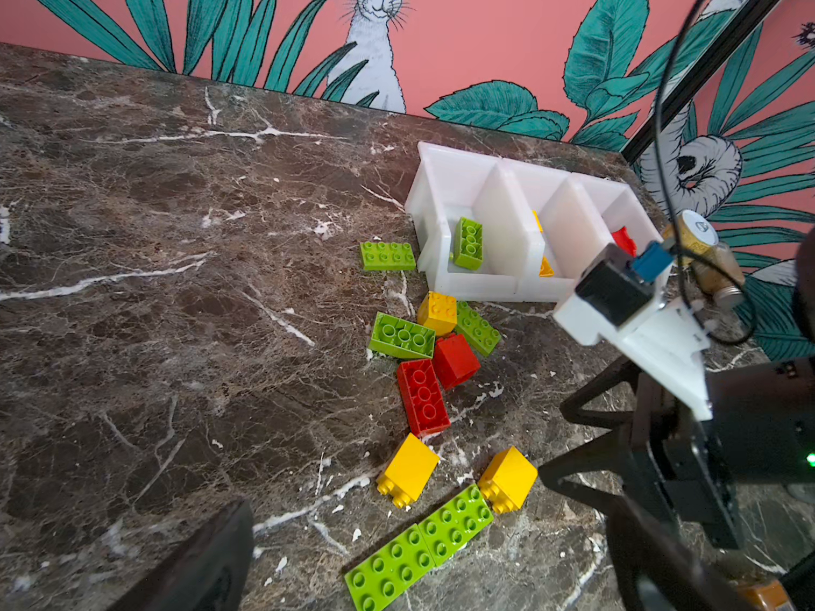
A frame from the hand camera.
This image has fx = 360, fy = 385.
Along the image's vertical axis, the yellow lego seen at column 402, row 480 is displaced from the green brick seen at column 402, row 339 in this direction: down.
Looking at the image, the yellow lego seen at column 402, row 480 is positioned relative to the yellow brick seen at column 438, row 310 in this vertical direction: down.
